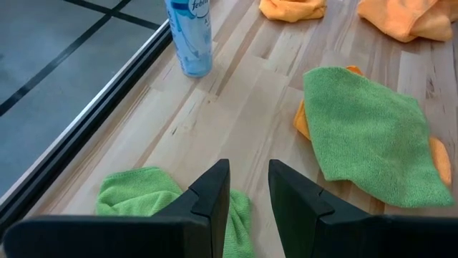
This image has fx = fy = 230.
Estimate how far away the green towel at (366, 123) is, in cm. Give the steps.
True size ≈ 17.4 cm
Endpoints: (348, 70), (393, 204)
Size in pixels = √((393 − 348)² + (204 − 70)²) = 141 px
Distance from the camera = focal length × true size ÷ size in pixels = 230 × 17.4 ÷ 141 = 28.4 cm
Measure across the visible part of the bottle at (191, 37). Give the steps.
True size ≈ 5.7 cm
Endpoints: (173, 39), (211, 36)
Size in pixels = √((211 − 173)² + (39 − 36)²) = 38 px
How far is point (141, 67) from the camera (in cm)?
40.1
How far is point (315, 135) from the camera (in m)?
0.303
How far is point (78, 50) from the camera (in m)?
1.671
